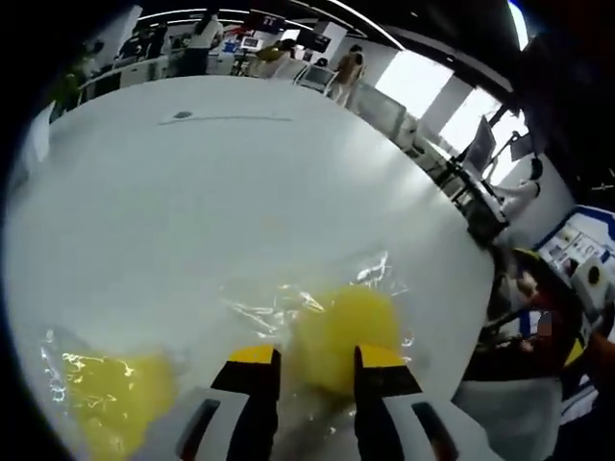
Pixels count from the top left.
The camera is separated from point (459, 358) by 19.7cm.
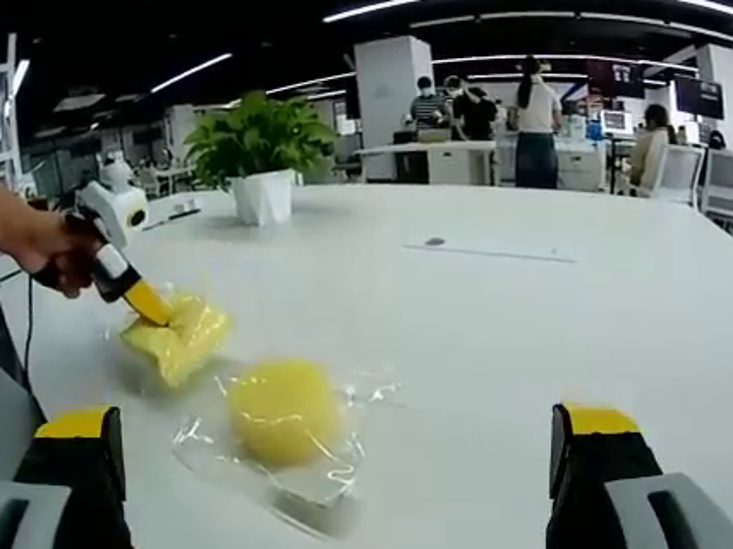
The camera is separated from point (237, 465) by 21.2cm.
